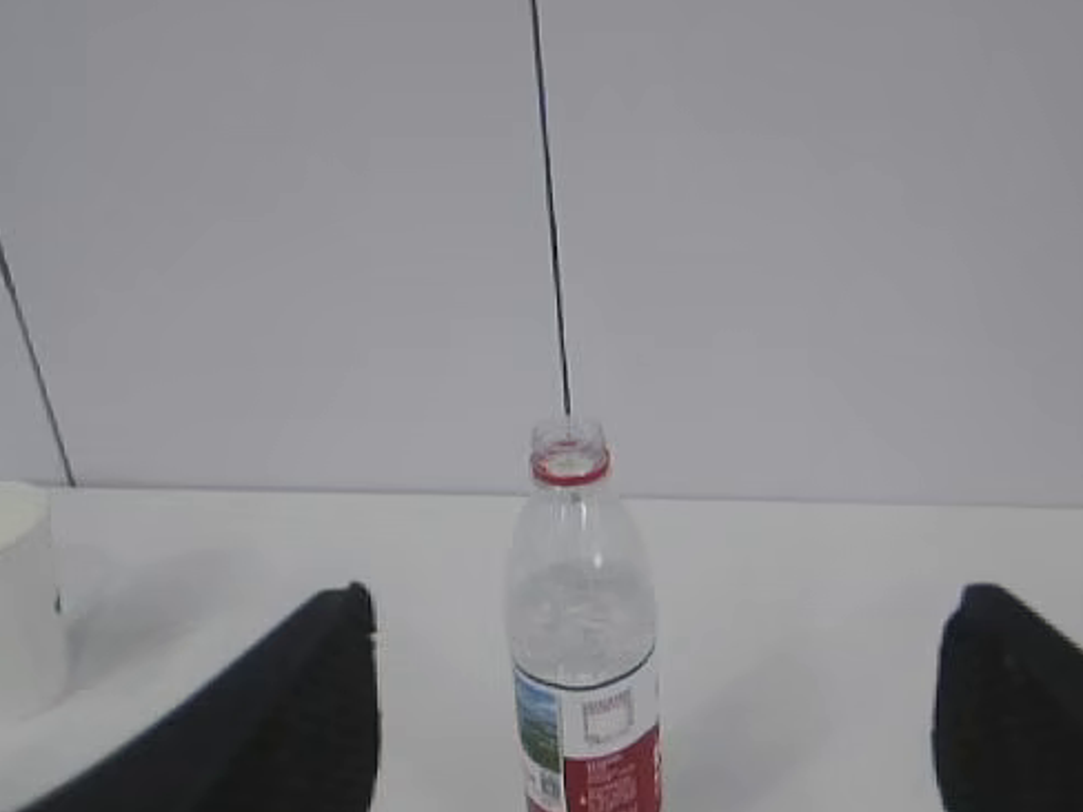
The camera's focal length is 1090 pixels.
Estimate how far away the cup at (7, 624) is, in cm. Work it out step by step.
True span: about 13.1 cm
Opposite edges: (7, 482), (7, 717)
Span in pixels = 717 - 482 = 235 px
Distance from the camera = focal length * true span / span in pixels = 1090 * 13.1 / 235 = 60.8 cm
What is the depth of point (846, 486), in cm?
78.7
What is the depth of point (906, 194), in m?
0.69
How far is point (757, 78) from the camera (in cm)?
66.7
